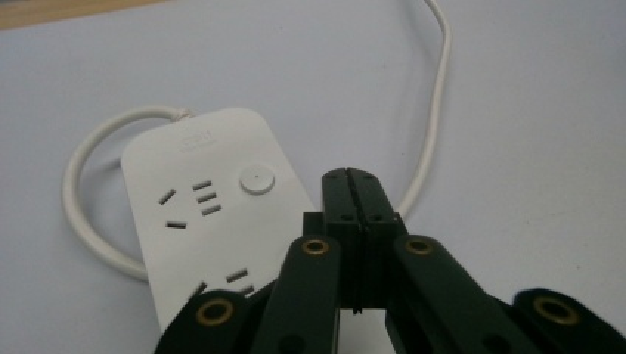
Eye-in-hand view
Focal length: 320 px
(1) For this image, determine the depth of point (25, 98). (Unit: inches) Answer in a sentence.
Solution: From where the picture was taken, point (25, 98) is about 8.4 in away.
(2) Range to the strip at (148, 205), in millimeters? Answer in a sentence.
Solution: The range from the camera to the strip at (148, 205) is 128 mm.
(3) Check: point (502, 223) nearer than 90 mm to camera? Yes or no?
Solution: no
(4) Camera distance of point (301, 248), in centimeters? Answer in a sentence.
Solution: The camera sees point (301, 248) at a depth of 7.2 cm.
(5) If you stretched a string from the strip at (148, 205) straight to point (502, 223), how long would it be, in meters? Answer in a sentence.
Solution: The straight-line distance between the strip at (148, 205) and point (502, 223) is 0.183 m.
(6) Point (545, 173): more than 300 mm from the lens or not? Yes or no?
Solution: no
